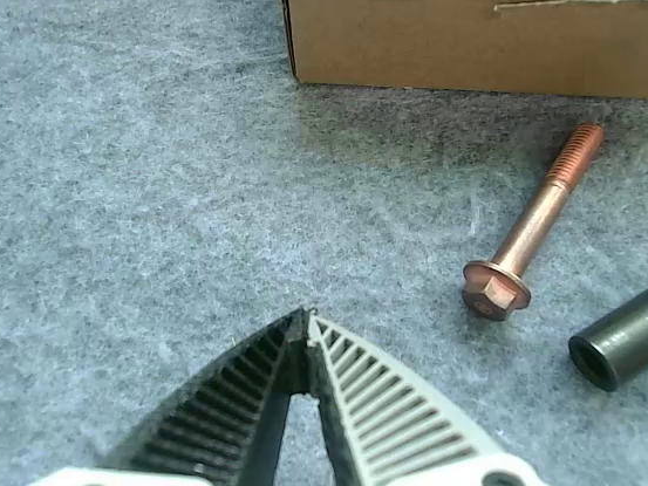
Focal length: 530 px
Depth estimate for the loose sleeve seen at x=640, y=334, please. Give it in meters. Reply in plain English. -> Measured from the camera, the loose sleeve seen at x=640, y=334 is 0.139 meters away.
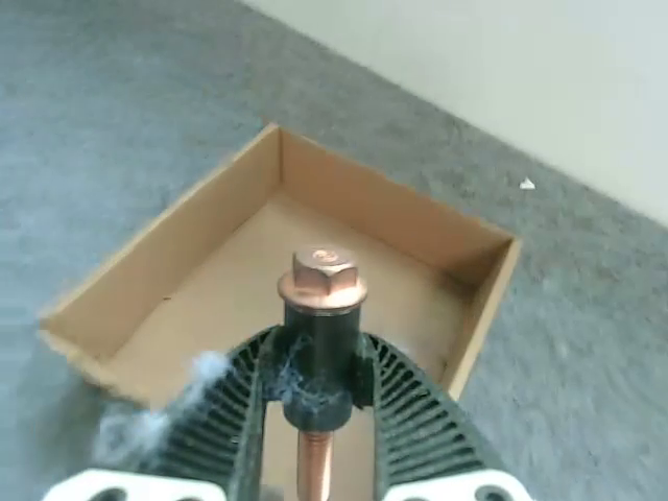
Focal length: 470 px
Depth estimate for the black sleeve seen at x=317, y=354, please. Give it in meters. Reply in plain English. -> Measured from the camera, the black sleeve seen at x=317, y=354 is 0.100 meters away.
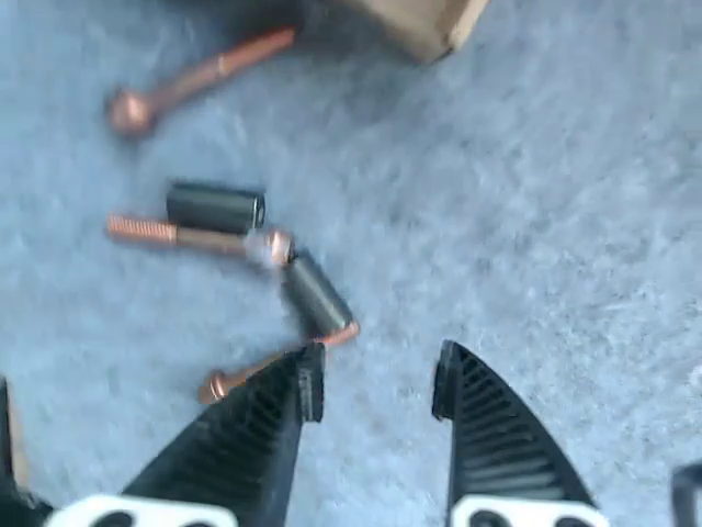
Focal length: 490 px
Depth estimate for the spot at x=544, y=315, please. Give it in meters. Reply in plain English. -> Measured from the camera, the spot at x=544, y=315 is 0.213 meters away.
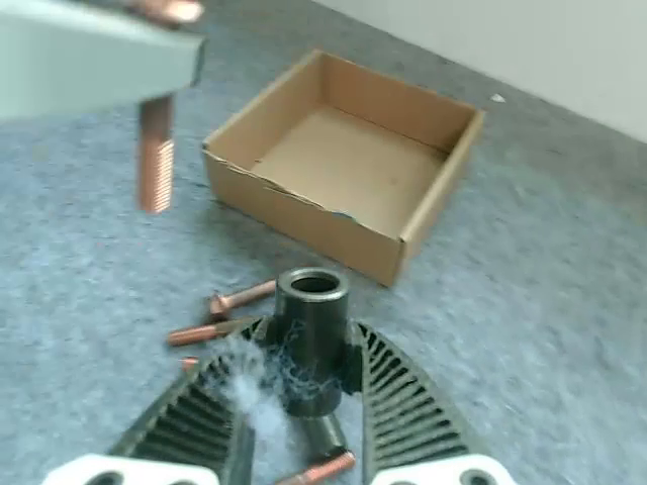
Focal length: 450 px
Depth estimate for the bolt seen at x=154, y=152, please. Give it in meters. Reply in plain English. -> Measured from the camera, the bolt seen at x=154, y=152 is 0.133 meters away.
